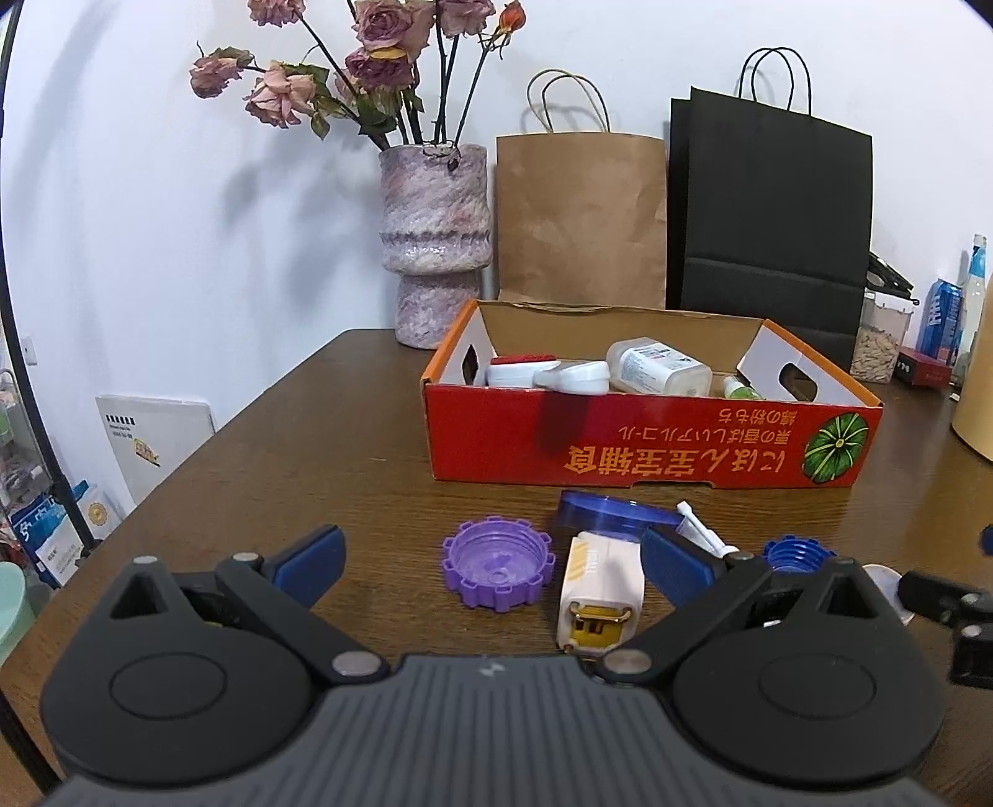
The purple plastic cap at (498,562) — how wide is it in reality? 5.2cm
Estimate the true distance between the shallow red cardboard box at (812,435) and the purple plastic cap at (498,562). 22.3cm
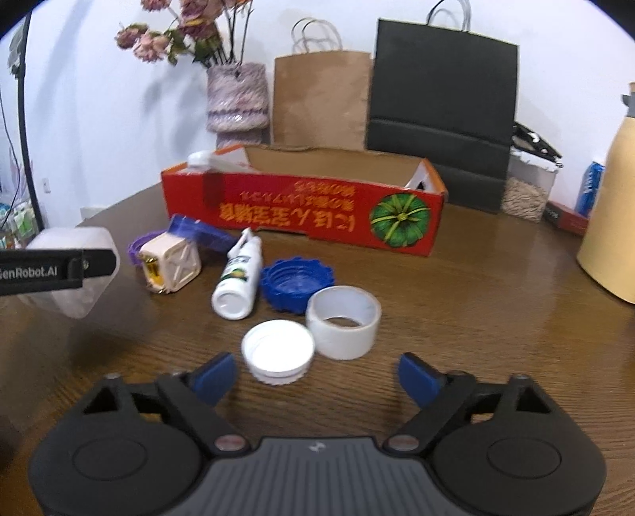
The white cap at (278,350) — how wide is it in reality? 4.0cm
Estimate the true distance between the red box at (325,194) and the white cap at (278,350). 17.1cm
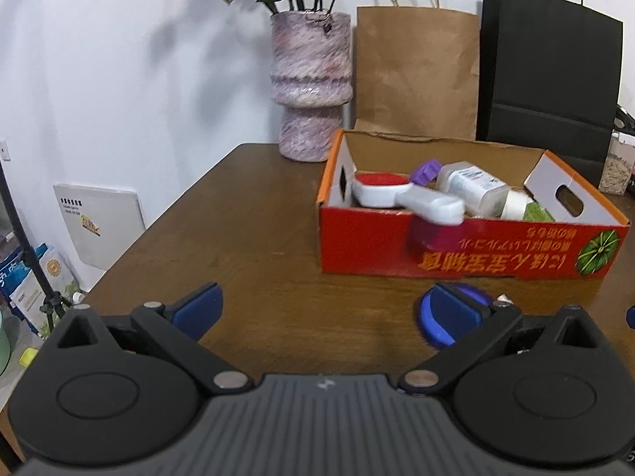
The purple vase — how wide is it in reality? 12.3cm
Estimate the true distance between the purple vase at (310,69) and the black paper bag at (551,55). 37.3cm
